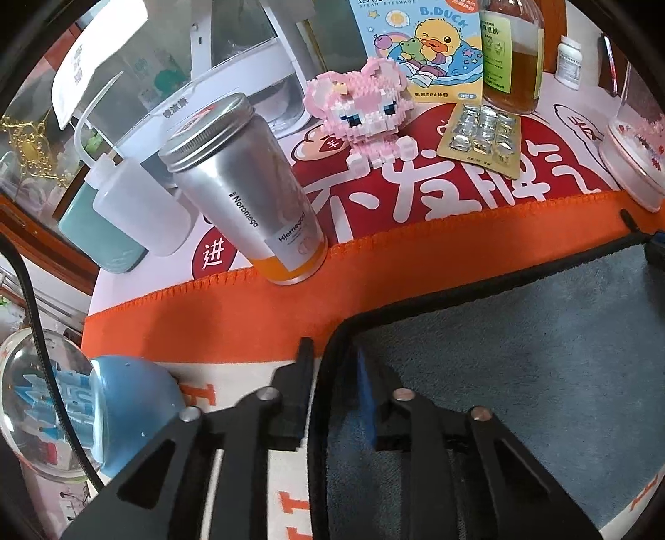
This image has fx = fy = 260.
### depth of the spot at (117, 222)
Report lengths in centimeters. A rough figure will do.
18 centimeters

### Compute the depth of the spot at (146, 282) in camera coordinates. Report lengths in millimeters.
232 millimeters

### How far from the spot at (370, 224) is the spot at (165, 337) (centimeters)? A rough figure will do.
20 centimeters

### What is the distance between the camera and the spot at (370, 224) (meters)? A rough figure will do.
0.17 meters

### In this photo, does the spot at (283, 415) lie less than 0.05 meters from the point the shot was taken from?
no

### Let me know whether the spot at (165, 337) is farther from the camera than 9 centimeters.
yes

